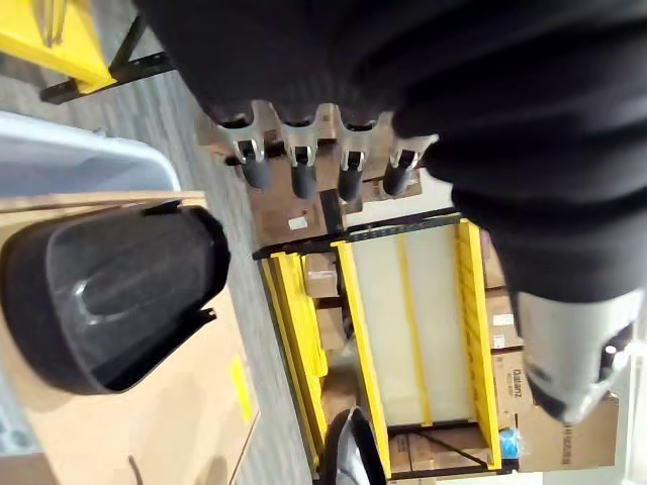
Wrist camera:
Query: From the camera, how far is pixel (40,400) in cm? Round it.
Result: Roughly 21 centimeters.
Query: From the camera, how far is pixel (565,23) in cm? Round it.
Result: Roughly 9 centimeters.
Query: From the camera, how far is pixel (502,370) in cm? Round it.
Result: Roughly 189 centimeters.
Query: From the camera, how far is pixel (590,361) in cm? Round it.
Result: Roughly 18 centimeters.
Query: From the camera, how far is pixel (32,100) in cm? Round it.
Result: Roughly 73 centimeters.
Query: From the camera, how far is pixel (20,455) in cm? Round it.
Result: Roughly 20 centimeters.
Query: Report the depth value at pixel (115,300). Measure in cm. Round it.
Result: Roughly 25 centimeters.
